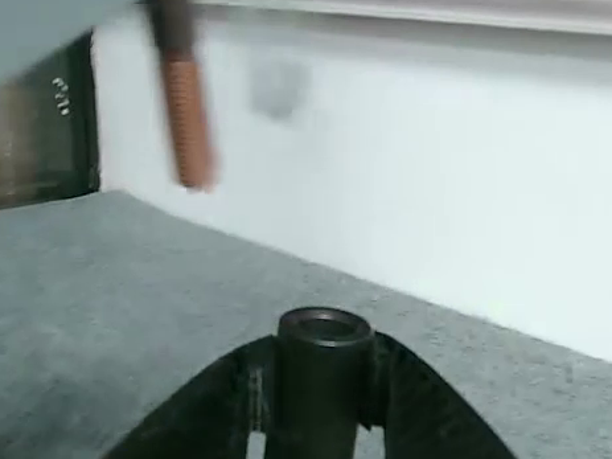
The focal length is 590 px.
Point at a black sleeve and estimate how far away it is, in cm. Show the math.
Location: (312, 401)
Endpoints: (264, 404), (367, 408)
Size in pixels = √((367 - 264)² + (408 - 404)²) = 103 px
True size ≈ 2.0 cm
Depth = focal length × true size / size in pixels = 590 × 2.0 / 103 = 11.5 cm
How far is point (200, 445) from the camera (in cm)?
8.8
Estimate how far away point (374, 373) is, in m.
0.115
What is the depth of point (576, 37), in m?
0.415
